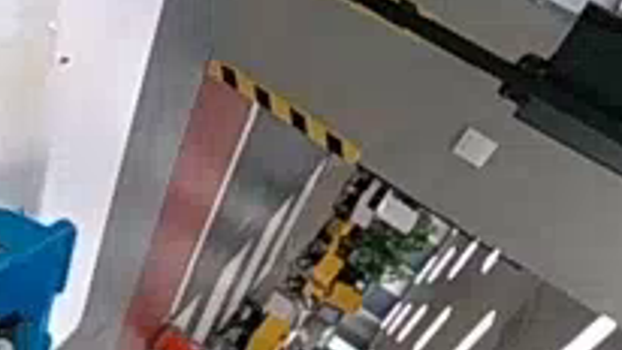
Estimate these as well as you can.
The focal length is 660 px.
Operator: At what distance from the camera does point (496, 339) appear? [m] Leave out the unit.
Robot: 6.32
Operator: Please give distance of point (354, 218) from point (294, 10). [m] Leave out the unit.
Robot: 8.06
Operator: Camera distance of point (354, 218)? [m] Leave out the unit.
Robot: 10.51
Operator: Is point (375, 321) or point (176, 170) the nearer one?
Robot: point (176, 170)
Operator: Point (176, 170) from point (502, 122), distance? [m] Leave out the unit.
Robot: 1.64
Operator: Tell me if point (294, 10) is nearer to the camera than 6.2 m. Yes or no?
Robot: yes
